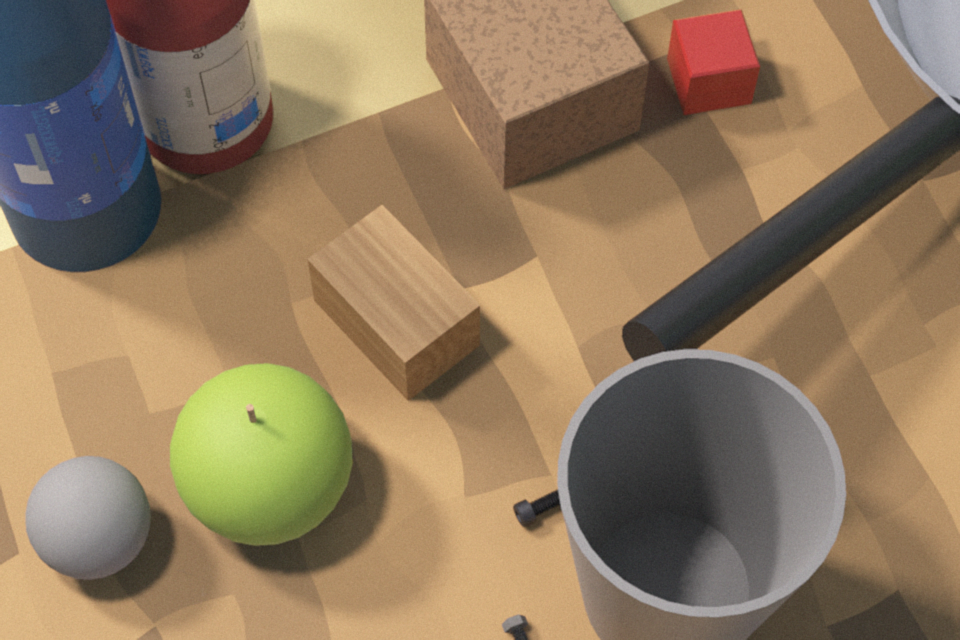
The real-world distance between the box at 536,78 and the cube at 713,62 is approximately 7.6 cm.
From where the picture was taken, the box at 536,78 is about 70.1 cm away.
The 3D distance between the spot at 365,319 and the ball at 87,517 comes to 12.1 cm.
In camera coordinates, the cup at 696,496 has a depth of 65.6 cm.
